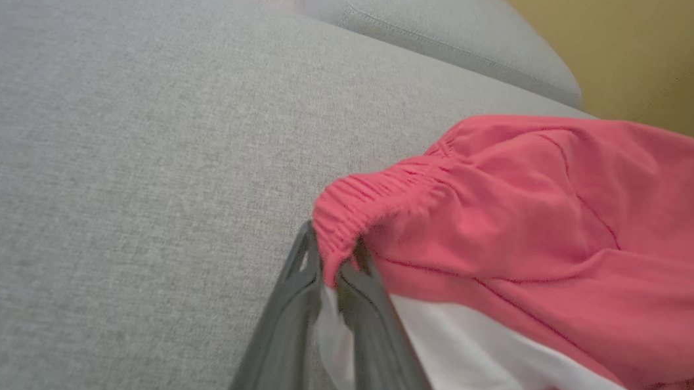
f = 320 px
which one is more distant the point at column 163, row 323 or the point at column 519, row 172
The point at column 519, row 172 is further away.
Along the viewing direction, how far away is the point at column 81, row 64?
About 16.9cm.
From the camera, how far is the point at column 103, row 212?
12.2cm.
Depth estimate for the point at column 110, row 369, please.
That's 9.5cm.
